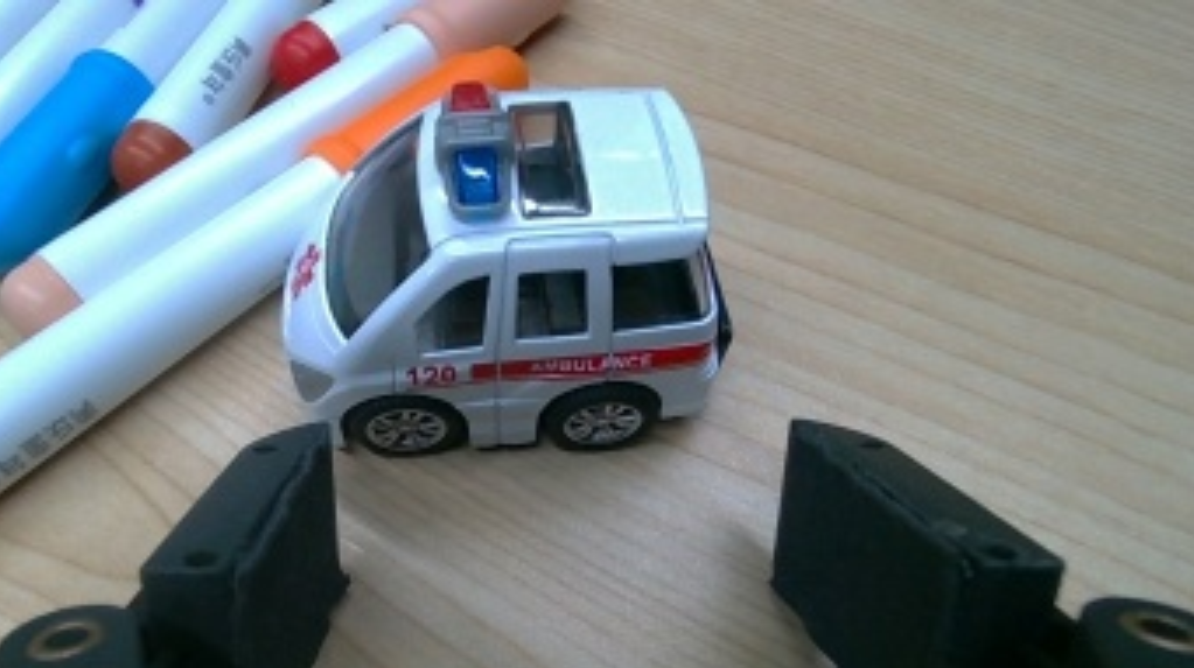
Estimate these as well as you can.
Side to side, the width of the toy ambulance seen at (505, 320) is about 0.058 m.
The toy ambulance seen at (505, 320) lies at roughly 0.096 m from the camera.
